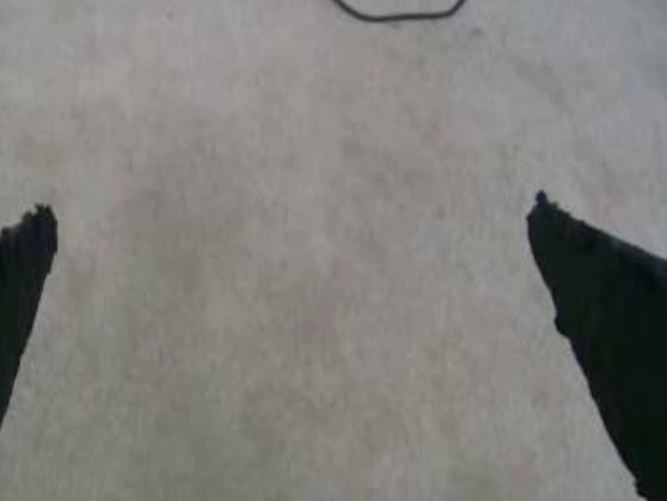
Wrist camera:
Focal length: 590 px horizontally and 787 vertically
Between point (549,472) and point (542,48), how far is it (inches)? roughly 21.2 in
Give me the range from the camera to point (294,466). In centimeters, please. About 50.6 cm.
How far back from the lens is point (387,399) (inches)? About 21.8 in.
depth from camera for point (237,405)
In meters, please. Depth: 0.527 m.
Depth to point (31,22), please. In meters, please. Approximately 0.812 m.
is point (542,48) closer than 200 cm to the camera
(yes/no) yes
